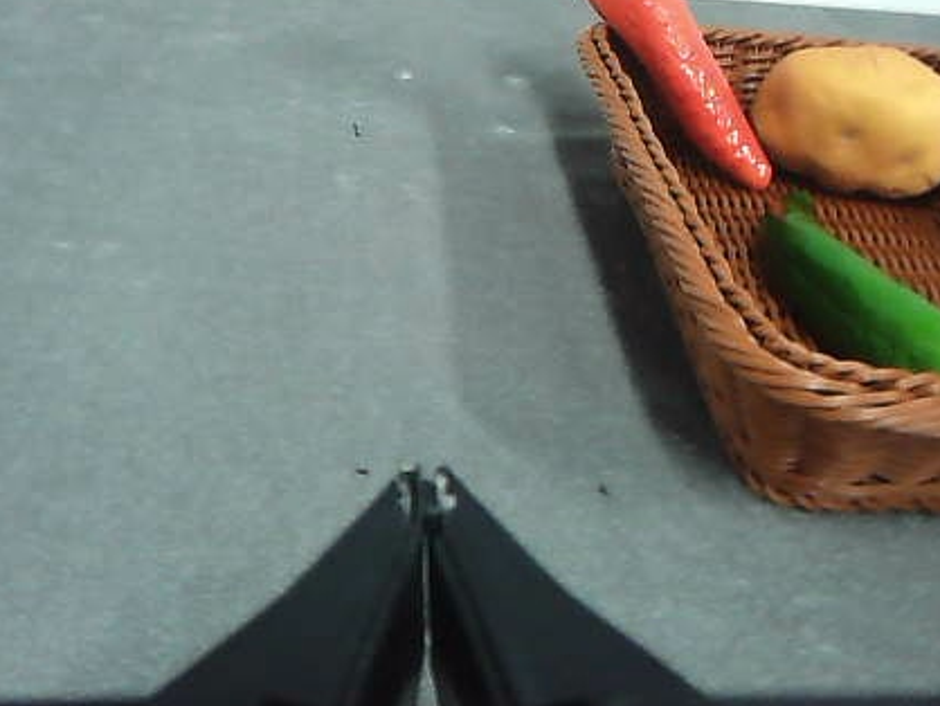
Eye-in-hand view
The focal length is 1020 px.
As the camera sees it, are both 'the gripper isn't right of the red-orange carrot' and 'the red-orange carrot isn't left of the gripper' true?
Yes.

If the picture stays fixed, which way must the frame move to put the red-orange carrot in the centre, left or right?
Right.

To find the brown wicker basket at x=857, y=417 in a copy of this photo rotated 180 degrees, should you look on the left or right?
Left.

